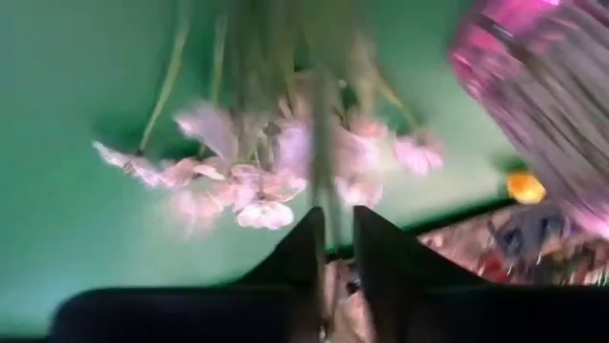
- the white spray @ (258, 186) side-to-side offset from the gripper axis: left 0.035 metres
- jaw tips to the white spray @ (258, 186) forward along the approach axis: 0.052 metres
